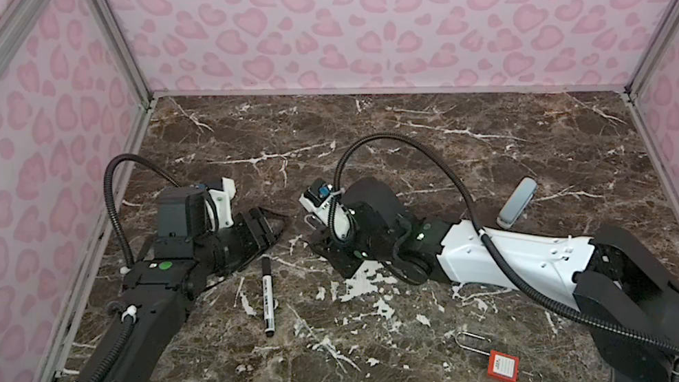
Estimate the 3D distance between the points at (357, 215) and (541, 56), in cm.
73.4
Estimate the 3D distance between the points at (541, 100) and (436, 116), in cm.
25.5
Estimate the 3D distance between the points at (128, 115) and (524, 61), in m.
0.94
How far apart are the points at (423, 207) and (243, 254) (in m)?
0.40
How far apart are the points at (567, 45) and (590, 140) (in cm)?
22.3
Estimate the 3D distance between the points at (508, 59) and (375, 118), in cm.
34.2
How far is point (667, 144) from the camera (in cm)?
116.2
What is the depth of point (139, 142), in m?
1.18
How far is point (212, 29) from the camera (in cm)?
112.9
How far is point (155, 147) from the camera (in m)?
1.13
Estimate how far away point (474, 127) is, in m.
1.16
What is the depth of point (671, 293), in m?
0.51
